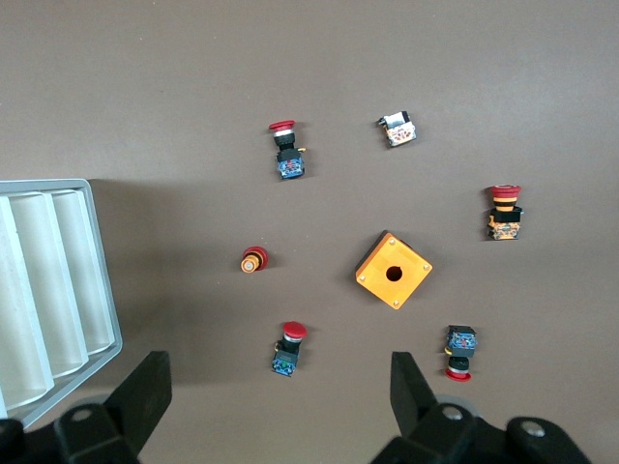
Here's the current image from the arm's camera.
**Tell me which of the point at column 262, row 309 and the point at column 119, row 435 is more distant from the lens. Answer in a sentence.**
The point at column 262, row 309, it's more distant.

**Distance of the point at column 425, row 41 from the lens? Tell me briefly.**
Roughly 50.6 cm from the viewpoint.

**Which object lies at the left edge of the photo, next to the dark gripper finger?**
A tray with long compartments

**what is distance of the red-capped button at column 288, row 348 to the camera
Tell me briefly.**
Looks like 57.5 cm.

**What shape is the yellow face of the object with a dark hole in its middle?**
Roughly square

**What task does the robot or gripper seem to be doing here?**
It seems to be picking up small parts scattered on a flat surface, perhaps to sort them into the tray.

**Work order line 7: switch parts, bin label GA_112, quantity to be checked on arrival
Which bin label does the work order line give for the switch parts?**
The bin label given for the switch parts is GA_112.

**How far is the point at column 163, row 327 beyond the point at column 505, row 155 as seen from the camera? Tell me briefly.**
Something like 8.5 cm.

